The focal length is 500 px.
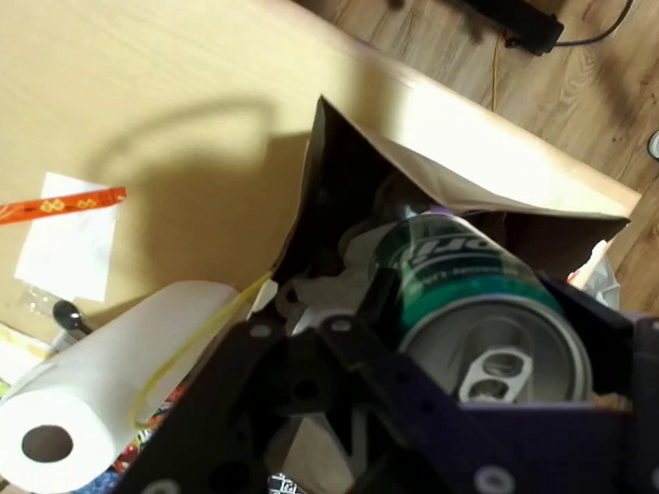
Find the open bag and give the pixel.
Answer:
[439,182]

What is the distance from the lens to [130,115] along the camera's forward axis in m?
0.683

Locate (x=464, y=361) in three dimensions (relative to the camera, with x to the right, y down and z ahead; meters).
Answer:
(0.036, 0.031, 0.132)

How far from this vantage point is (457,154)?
655 millimetres

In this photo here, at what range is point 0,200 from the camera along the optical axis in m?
0.719

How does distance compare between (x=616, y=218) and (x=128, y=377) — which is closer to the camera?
(x=616, y=218)

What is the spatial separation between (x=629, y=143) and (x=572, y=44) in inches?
12.62

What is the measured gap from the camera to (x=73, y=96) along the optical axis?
686mm

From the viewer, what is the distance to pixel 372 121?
2.155ft

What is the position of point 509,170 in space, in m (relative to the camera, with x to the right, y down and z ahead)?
(0.240, -0.102, 0.653)

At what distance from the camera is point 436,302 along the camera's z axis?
130 mm

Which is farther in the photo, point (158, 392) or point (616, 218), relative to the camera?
point (158, 392)

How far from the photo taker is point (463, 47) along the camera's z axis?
4.401 feet

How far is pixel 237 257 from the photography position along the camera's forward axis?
0.710 meters

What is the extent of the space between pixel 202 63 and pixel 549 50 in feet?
3.238

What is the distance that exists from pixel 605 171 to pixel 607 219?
1.263m

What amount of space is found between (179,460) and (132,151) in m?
0.672

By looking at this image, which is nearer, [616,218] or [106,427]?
[616,218]
